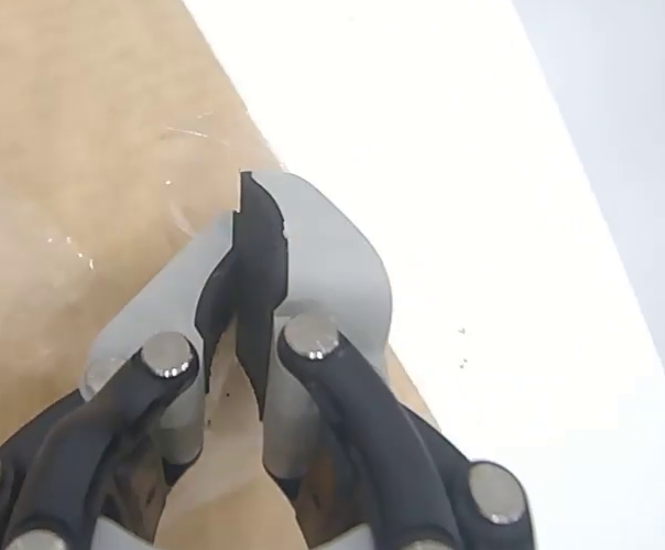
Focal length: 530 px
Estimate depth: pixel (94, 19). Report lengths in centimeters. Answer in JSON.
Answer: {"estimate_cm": 13}
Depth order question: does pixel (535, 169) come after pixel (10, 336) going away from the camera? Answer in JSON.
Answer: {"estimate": true}
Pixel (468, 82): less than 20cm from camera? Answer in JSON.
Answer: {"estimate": false}
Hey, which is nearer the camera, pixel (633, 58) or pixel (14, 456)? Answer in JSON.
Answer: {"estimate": "pixel (14, 456)"}
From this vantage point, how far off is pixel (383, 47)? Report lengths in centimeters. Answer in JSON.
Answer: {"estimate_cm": 36}
